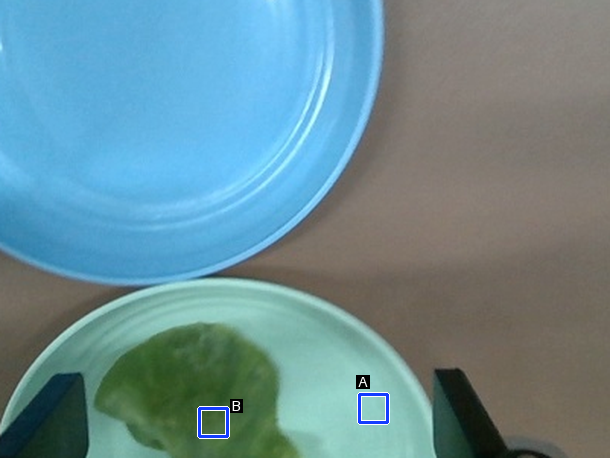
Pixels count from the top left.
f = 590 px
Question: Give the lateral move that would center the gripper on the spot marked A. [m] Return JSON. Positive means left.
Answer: {"left_m": -0.045}

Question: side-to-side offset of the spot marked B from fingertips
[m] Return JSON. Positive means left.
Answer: {"left_m": 0.025}

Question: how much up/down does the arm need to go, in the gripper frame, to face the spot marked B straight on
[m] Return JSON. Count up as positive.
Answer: {"up_m": -0.056}

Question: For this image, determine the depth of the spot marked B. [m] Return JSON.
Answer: {"answer_m": 0.244}

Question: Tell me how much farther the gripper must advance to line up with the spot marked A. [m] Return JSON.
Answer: {"answer_m": 0.100}

